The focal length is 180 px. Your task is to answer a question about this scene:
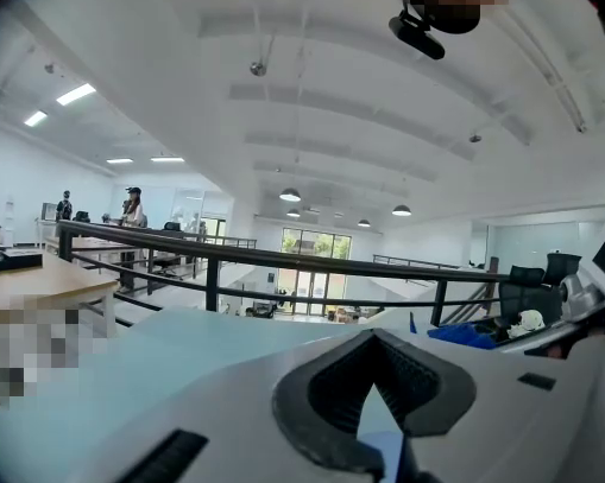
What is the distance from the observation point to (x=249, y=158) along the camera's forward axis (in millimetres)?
5150

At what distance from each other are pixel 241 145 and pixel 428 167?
16.818 ft

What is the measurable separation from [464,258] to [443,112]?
3461 millimetres

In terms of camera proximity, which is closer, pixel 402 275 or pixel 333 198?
pixel 402 275

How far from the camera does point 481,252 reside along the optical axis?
11.920 feet

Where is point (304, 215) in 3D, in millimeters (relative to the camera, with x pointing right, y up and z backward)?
(76, 969, -6564)

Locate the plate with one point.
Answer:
[386, 455]

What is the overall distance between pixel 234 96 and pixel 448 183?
5623mm

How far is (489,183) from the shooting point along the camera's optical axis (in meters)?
2.614

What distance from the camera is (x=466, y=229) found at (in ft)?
11.310

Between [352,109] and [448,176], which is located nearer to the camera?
[352,109]

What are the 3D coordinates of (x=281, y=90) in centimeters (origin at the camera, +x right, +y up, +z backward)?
(-47.0, 269.5, -266.2)

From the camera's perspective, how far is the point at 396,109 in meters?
2.533

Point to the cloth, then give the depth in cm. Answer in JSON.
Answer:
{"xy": [471, 334], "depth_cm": 10.6}

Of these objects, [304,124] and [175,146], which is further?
[304,124]

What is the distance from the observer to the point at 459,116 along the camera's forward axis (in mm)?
2044

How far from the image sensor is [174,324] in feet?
1.749

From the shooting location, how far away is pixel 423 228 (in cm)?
482.4

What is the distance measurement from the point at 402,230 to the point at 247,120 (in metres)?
5.782
